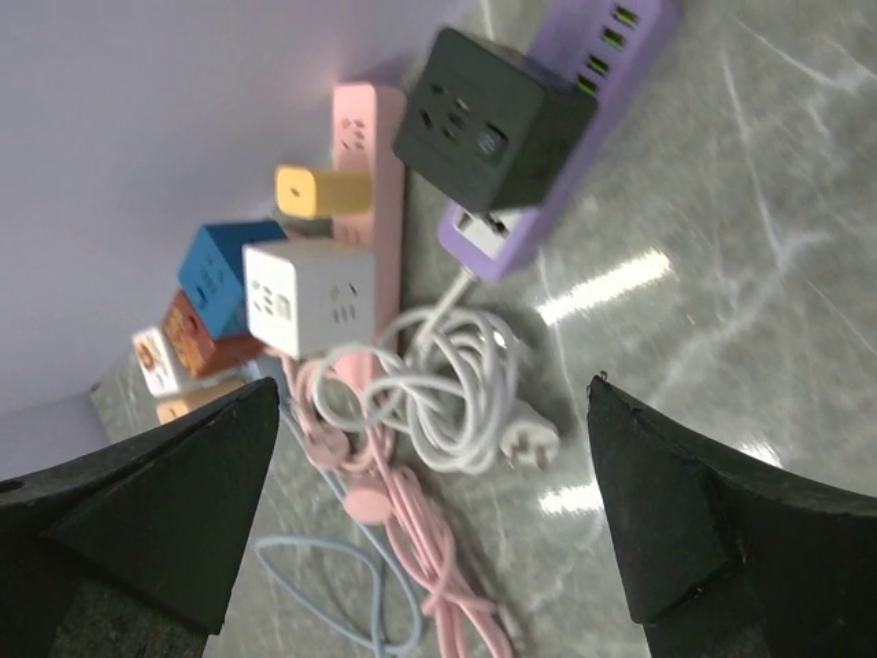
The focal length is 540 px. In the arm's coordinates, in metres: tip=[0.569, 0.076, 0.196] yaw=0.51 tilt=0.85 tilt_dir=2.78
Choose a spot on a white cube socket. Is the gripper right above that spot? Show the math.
White cube socket: pixel (309, 287)
Going straight down, the gripper lands at: (640, 291)
Error right in the picture: about -0.159 m
Error up in the picture: about -0.002 m
Picture right, in the arm's axes = (cos(yaw), sin(yaw)) = (cos(0.51), sin(0.51)) = (0.873, 0.488)
Picture up, in the arm's axes = (-sin(yaw), cos(yaw)) = (-0.488, 0.873)
Move = error right * picture right + error up * picture up = -0.159 * (0.873, 0.488) + (-0.002) * (-0.488, 0.873) = (-0.138, -0.079) m
New position = tip + move = (0.569, 0.076) + (-0.138, -0.079) = (0.431, -0.003) m
Length of the move = sqrt((-0.138)^2 + (-0.079)^2) = 0.159 m
Lined up (within 0.02 m)? 0.159 >= 0.02, so no
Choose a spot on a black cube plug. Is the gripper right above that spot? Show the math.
Black cube plug: pixel (491, 126)
Going straight down, the gripper lands at: (640, 291)
Error right in the picture: about -0.037 m
Error up in the picture: about 0.078 m
Picture right, in the arm's axes = (cos(yaw), sin(yaw)) = (cos(0.51), sin(0.51)) = (0.873, 0.488)
Picture up, in the arm's axes = (-sin(yaw), cos(yaw)) = (-0.488, 0.873)
Move = error right * picture right + error up * picture up = -0.037 * (0.873, 0.488) + 0.078 * (-0.488, 0.873) = (-0.070, 0.050) m
New position = tip + move = (0.569, 0.076) + (-0.070, 0.050) = (0.499, 0.126) m
Length of the move = sqrt((-0.070)^2 + 0.050^2) = 0.086 m
Lined up (within 0.02 m)? 0.086 >= 0.02, so no
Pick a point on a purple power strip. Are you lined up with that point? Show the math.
Purple power strip: pixel (573, 34)
Going straight down, the gripper lands at: (640, 291)
Error right in the picture: about -0.030 m
Error up in the picture: about 0.122 m
Picture right, in the arm's axes = (cos(yaw), sin(yaw)) = (cos(0.51), sin(0.51)) = (0.873, 0.488)
Picture up, in the arm's axes = (-sin(yaw), cos(yaw)) = (-0.488, 0.873)
Move = error right * picture right + error up * picture up = -0.030 * (0.873, 0.488) + 0.122 * (-0.488, 0.873) = (-0.086, 0.092) m
New position = tip + move = (0.569, 0.076) + (-0.086, 0.092) = (0.483, 0.168) m
Length of the move = sqrt((-0.086)^2 + 0.092^2) = 0.126 m
Lined up (within 0.02 m)? 0.126 >= 0.02, so no
